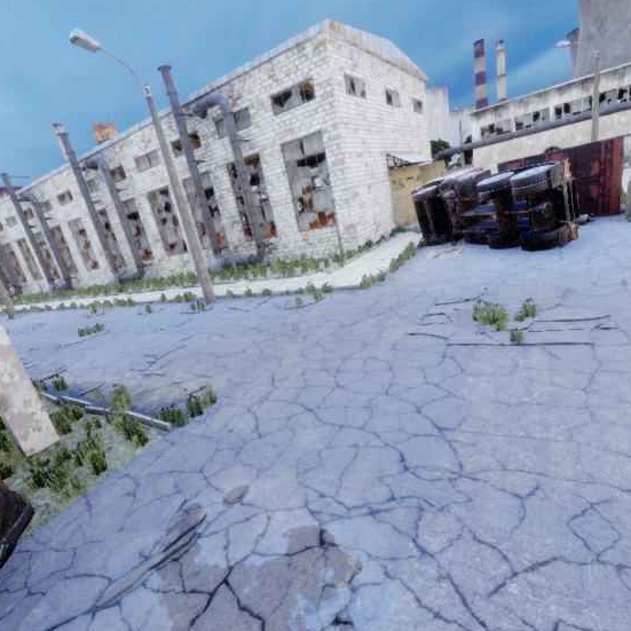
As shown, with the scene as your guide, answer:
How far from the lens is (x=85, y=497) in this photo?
5146mm

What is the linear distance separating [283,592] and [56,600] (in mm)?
2438

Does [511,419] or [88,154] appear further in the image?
[88,154]

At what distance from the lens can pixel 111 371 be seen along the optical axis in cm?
1044

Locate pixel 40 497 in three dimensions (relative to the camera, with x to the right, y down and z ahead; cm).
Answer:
(-426, 283, 534)

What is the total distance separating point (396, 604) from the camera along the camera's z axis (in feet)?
10.00

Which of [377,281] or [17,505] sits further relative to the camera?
[377,281]

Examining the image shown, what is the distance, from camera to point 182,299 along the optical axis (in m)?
18.8

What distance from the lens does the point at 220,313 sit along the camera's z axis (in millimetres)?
14687

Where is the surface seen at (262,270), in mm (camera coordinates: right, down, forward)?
(-3093, -2546, 21250)

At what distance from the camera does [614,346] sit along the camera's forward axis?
640 cm

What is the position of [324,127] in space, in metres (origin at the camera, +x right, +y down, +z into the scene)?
(0.44, -10.13, 20.41)

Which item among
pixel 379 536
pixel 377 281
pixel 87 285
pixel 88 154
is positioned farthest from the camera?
pixel 87 285

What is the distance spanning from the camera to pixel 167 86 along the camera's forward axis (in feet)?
75.4

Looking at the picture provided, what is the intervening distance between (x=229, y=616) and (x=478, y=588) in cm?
220

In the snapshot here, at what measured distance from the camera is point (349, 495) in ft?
14.1

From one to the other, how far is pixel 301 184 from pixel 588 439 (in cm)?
4067

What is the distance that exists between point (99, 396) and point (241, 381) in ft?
12.2

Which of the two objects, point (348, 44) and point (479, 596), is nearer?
point (479, 596)

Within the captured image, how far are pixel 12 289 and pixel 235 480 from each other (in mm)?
60491

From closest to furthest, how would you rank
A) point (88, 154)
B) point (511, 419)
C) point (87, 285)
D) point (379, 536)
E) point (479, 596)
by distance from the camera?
point (479, 596) → point (379, 536) → point (511, 419) → point (88, 154) → point (87, 285)

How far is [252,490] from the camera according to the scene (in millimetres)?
4661

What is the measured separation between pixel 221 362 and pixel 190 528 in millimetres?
5452
